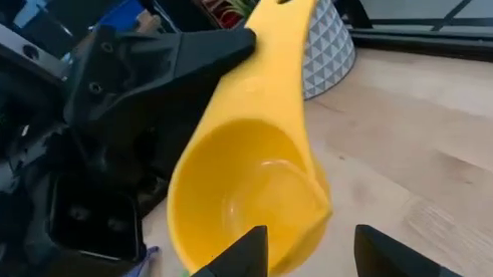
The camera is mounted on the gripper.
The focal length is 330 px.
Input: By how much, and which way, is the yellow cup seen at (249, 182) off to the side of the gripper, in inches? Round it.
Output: 1 in to the left
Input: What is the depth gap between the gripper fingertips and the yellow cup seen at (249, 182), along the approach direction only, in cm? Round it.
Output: 3 cm
